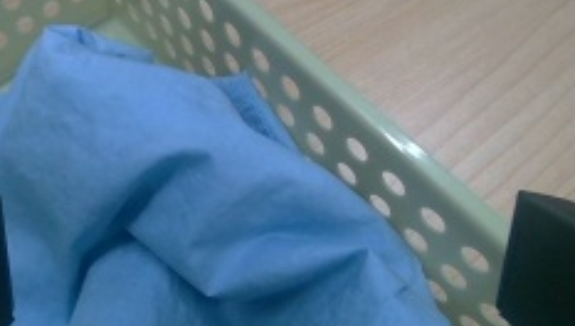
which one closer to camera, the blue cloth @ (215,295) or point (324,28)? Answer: Going with the blue cloth @ (215,295).
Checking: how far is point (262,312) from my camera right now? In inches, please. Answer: Estimated at 6.4 in.
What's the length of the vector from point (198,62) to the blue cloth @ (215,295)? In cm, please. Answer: Roughly 11.0 cm.
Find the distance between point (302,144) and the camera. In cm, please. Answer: Close to 19.4 cm.
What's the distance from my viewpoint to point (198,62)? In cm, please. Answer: Maybe 22.5 cm.
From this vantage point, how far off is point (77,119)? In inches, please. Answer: I'd say 6.2 in.
